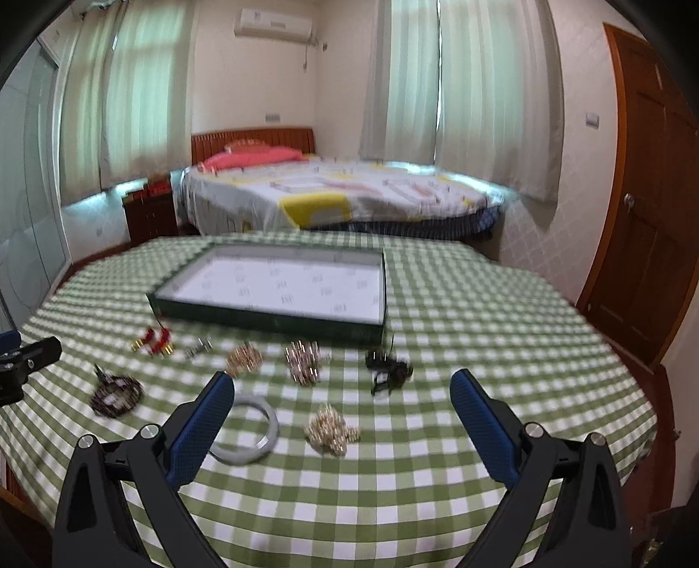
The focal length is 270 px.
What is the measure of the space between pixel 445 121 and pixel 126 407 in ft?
6.678

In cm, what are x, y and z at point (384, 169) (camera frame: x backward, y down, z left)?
(-165.5, -89.3, -30.1)

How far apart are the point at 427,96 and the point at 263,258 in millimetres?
1819

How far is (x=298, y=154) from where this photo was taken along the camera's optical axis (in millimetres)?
2183

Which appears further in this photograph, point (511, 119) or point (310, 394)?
point (511, 119)

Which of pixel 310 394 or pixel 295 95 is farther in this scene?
pixel 295 95

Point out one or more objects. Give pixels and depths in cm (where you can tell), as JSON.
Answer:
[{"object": "bed", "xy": [332, 197], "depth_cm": 73.3}, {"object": "wooden door", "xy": [647, 197]}, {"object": "white bangle", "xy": [249, 431]}, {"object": "dark red bead necklace", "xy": [116, 393]}, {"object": "round table", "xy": [481, 315], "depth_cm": 36.3}]

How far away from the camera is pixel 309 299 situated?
38.1cm

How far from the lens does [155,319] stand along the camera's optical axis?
32.8 cm

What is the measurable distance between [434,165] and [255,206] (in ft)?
4.925

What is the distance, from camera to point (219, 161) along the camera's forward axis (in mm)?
1861

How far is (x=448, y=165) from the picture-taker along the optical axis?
5.144ft

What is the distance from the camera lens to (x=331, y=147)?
2532mm

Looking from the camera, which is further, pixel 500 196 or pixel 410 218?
pixel 500 196

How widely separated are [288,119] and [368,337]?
119.28 inches

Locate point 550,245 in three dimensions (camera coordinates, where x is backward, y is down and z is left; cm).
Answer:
(-124.3, -33.9, -128.8)

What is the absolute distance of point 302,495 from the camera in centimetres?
15.7

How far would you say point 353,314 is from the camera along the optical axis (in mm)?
354
